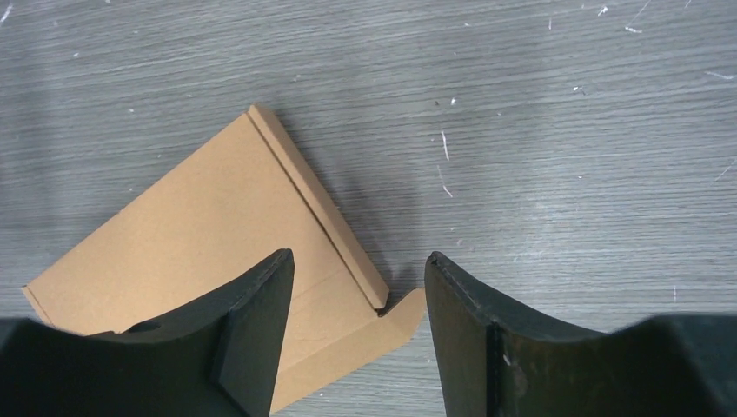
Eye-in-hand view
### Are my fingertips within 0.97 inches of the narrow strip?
No.

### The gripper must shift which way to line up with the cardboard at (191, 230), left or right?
Left.

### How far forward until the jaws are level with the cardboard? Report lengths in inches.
1.9 inches.

